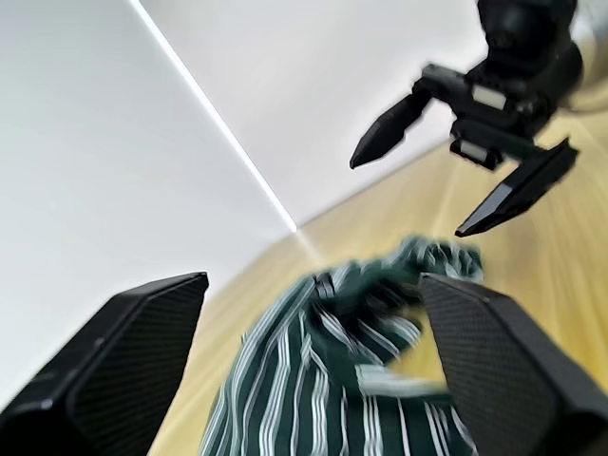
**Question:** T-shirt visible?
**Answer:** Yes

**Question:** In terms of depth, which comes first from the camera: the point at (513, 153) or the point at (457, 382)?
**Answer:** The point at (457, 382)

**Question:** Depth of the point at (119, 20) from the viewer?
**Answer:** 840mm

